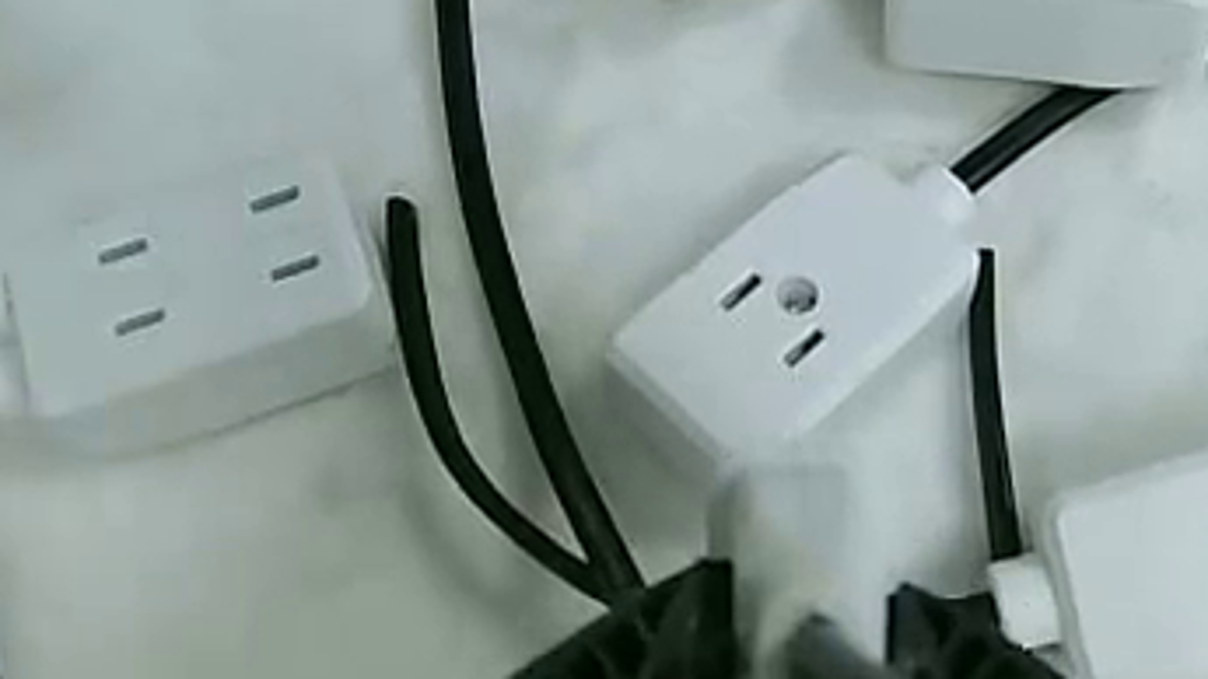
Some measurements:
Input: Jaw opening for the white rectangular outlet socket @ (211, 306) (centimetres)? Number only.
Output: 3.7
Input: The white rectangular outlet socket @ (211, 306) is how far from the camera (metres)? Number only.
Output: 0.234
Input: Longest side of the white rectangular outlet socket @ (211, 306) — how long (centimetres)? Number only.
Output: 5.4
